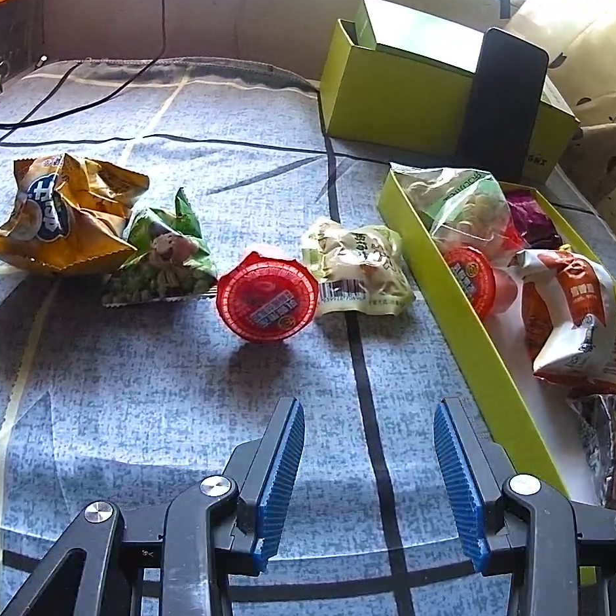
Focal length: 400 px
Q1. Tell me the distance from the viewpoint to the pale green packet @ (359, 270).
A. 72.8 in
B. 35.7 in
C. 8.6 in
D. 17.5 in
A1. C. 8.6 in

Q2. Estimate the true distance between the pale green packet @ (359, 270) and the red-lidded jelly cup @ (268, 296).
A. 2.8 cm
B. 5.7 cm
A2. B. 5.7 cm

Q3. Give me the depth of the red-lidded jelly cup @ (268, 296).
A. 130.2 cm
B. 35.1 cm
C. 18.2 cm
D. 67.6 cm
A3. C. 18.2 cm

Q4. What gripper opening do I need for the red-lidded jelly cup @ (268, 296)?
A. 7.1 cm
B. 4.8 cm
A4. B. 4.8 cm

